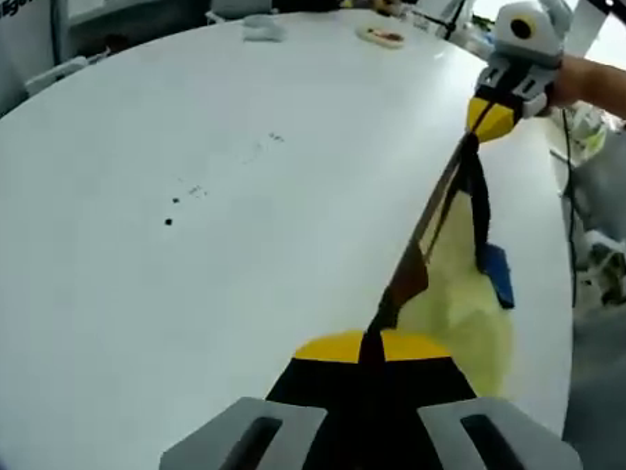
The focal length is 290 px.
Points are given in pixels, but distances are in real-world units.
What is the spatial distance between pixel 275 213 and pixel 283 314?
131 mm

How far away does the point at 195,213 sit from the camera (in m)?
0.342

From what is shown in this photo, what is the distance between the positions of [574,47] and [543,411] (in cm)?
617.0

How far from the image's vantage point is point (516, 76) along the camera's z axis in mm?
216

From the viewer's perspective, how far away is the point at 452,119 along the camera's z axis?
2.136ft

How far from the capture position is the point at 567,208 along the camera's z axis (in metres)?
1.011

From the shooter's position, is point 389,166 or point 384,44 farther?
point 384,44

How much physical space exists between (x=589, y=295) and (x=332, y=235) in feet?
6.549

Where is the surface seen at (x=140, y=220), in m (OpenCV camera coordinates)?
(-0.215, -0.010, 0.318)

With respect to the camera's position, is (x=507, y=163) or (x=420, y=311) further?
(x=507, y=163)

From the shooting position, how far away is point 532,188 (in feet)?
1.797

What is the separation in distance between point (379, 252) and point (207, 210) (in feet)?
0.721

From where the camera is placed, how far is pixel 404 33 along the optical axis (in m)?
1.186

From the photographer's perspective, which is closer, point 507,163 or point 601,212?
point 507,163

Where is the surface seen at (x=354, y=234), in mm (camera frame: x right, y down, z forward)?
(53, -1, 372)

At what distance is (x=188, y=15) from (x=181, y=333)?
262.1 centimetres

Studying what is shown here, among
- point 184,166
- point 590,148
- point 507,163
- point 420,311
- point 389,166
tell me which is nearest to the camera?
point 420,311

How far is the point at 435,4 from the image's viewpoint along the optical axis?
132.52 inches

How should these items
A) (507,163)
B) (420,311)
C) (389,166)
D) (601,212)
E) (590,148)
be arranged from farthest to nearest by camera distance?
(590,148) → (601,212) → (507,163) → (389,166) → (420,311)

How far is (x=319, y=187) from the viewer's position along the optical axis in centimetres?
41.0

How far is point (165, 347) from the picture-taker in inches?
9.67

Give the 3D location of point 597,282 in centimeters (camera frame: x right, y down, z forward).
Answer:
(196.8, 43.9, 133.0)

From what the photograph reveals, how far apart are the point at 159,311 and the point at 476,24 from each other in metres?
4.210
